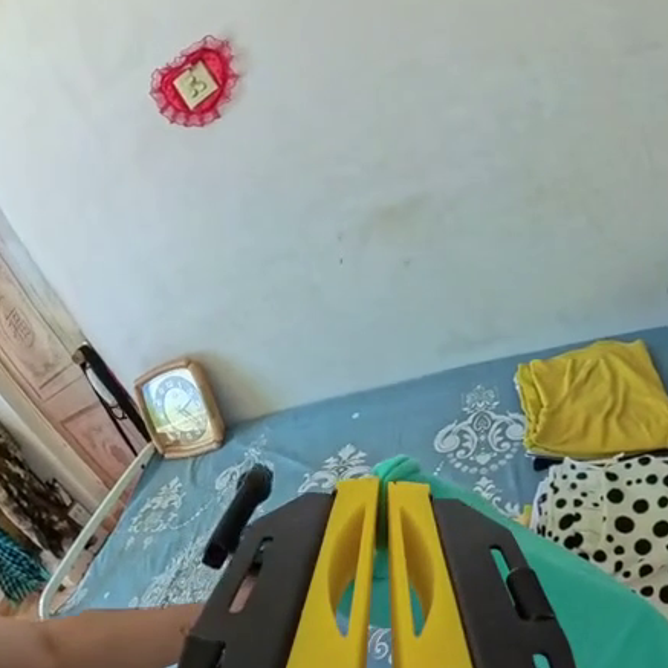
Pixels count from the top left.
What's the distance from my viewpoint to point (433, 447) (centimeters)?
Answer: 109.6
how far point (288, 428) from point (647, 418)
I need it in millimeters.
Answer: 1169
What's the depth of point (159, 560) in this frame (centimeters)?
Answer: 118.6
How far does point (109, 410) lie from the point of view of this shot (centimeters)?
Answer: 199.0
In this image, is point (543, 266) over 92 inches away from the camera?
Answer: no
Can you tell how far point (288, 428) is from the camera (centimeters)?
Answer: 154.7
